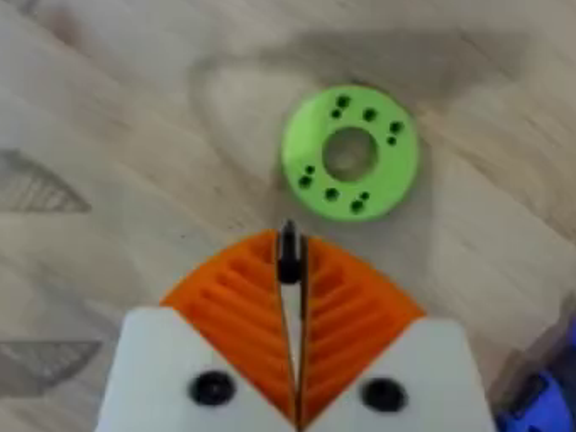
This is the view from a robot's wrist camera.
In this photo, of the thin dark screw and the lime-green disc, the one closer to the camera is the thin dark screw.
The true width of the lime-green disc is 8.9 centimeters.
